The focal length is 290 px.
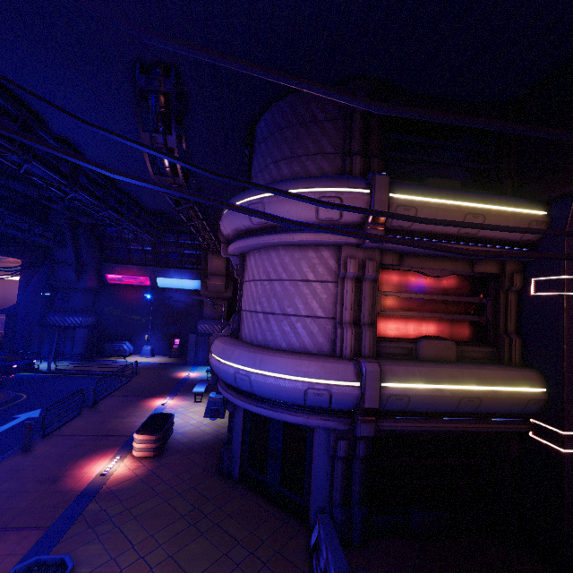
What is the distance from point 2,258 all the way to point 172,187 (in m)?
60.9

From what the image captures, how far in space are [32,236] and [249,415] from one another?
69.8 ft

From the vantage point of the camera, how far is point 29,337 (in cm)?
2412

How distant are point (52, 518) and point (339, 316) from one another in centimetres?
925

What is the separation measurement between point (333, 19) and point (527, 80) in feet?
19.1

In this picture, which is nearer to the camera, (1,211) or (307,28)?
(307,28)

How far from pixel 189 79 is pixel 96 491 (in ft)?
42.1

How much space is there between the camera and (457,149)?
8.87 meters

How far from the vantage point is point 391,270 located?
8383 mm

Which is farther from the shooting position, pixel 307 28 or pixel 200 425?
pixel 200 425

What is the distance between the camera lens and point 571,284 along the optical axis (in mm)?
7223

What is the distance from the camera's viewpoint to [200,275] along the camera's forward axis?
2880 cm

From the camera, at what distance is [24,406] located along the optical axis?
15023mm

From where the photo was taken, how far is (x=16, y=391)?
55.7 feet

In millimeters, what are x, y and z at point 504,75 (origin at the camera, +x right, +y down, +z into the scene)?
(6022, -5824, 7914)

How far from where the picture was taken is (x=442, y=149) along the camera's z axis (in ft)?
28.9

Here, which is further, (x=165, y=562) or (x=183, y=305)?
(x=183, y=305)

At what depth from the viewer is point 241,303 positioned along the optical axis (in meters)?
10.1

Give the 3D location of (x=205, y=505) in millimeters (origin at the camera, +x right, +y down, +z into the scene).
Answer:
(-2366, 6393, 8367)

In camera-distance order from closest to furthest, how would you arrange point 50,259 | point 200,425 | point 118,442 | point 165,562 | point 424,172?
point 165,562 < point 424,172 < point 118,442 < point 200,425 < point 50,259

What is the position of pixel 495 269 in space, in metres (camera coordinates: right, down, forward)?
(6.15, -0.51, 8.43)

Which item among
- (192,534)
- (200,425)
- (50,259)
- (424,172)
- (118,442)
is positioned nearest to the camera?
(192,534)

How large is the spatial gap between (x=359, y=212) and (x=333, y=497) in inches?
327
